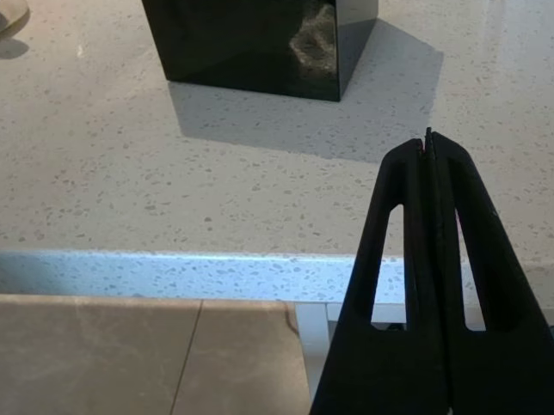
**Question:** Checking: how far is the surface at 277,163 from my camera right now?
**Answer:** Roughly 31.8 cm

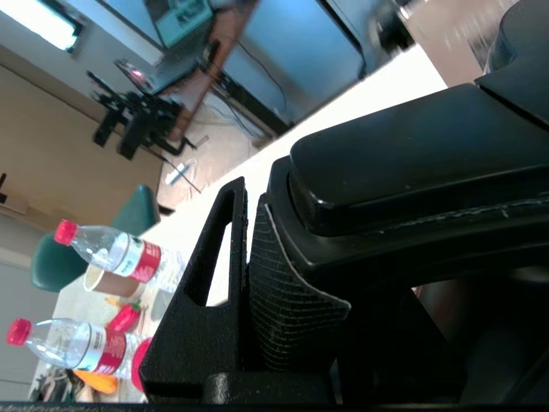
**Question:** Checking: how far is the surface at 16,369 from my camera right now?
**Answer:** Roughly 184.5 cm

